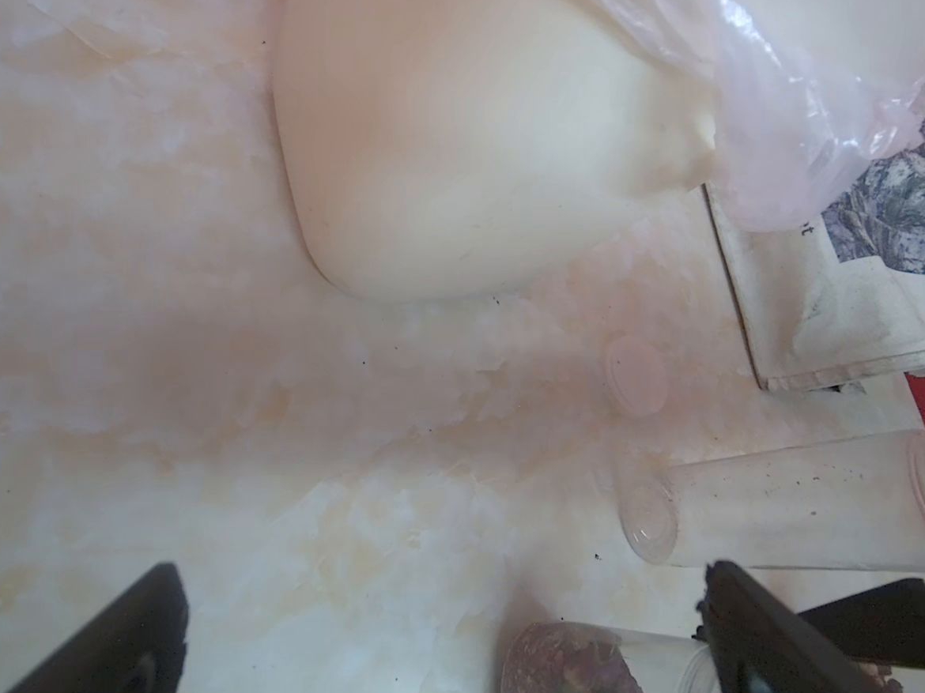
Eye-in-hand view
tool tip to the tea @ 579,689: 6.6 inches.
